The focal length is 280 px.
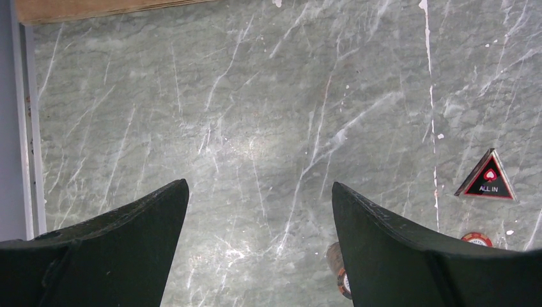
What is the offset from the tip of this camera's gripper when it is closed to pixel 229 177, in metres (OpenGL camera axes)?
(-0.045, -0.010, -0.199)

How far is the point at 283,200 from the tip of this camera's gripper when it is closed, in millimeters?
200

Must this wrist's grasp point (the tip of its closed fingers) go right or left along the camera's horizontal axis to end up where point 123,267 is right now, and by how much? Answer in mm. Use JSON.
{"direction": "left", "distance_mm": 39}

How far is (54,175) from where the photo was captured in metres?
0.361

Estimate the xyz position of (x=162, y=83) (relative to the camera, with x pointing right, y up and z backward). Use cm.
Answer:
(-13.8, 9.2, -35.1)

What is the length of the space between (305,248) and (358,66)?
234mm

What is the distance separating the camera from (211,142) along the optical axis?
34.8 cm

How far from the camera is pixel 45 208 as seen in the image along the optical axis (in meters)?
0.363

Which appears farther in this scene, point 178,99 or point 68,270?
point 178,99

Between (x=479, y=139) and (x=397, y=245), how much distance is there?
34.1 centimetres

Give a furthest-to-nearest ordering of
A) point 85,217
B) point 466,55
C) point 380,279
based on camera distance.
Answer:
point 85,217 → point 466,55 → point 380,279

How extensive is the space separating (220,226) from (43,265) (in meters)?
0.303

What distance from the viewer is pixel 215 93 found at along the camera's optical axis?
1.139ft

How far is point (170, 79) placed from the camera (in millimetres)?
350

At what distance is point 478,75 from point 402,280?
0.362m

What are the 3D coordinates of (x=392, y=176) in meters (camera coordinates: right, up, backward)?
(0.150, -0.026, -0.337)

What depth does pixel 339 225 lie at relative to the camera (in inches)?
5.30

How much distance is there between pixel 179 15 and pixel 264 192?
24.8 cm

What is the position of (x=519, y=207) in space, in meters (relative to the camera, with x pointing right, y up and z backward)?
(0.301, -0.063, -0.330)

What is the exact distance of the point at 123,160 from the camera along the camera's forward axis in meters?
0.355

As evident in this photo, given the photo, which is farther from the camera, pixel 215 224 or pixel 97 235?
pixel 215 224

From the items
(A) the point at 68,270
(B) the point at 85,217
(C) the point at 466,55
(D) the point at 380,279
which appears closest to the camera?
(A) the point at 68,270

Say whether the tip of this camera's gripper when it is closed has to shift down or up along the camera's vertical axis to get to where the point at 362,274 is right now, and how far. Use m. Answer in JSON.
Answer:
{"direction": "down", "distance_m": 0.026}

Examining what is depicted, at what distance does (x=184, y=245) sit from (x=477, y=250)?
34.1cm

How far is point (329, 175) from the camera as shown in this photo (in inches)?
13.43

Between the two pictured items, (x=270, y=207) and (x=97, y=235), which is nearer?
(x=97, y=235)

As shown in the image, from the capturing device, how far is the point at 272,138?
0.344 metres
